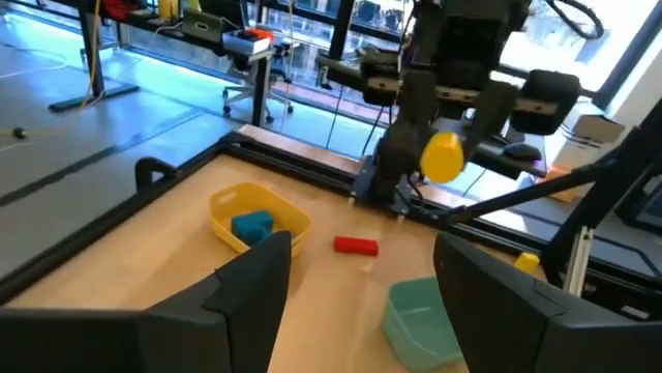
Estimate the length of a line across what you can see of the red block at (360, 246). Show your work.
True size ≈ 7.4 cm
Edge pixels: (335, 243), (378, 248)
Size in the image = sqrt((378 - 335)^2 + (248 - 243)^2) = 43 px
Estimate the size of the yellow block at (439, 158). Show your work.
True size ≈ 3.8 cm
Edge pixels: (421, 158), (462, 158)
Size in the image = 462 - 421 = 41 px
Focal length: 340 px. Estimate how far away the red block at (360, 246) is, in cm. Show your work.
Depth = focal length * true size / size in the image = 340 * 7.4 / 43 = 58.5 cm
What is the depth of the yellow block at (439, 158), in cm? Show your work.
Depth = focal length * true size / size in the image = 340 * 3.8 / 41 = 31.5 cm
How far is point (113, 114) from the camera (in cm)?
252.8
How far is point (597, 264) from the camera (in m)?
0.663
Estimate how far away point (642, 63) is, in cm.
253.3
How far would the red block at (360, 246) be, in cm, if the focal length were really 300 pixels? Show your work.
Depth = focal length * true size / size in the image = 300 * 7.4 / 43 = 51.6 cm
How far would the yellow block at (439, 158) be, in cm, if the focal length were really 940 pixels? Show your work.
Depth = focal length * true size / size in the image = 940 * 3.8 / 41 = 87.1 cm
